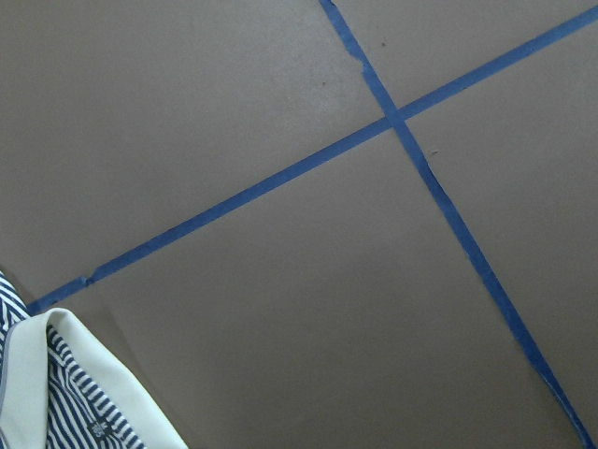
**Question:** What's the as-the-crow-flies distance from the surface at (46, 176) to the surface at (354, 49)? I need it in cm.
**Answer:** 27.0

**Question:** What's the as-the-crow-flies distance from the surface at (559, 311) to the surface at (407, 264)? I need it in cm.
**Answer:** 10.3

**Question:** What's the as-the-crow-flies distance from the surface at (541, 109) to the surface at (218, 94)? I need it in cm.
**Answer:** 24.4

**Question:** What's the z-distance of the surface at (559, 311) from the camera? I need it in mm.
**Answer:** 288

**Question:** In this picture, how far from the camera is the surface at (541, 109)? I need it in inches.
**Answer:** 12.3

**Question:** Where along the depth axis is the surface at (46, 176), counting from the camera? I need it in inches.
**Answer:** 13.9

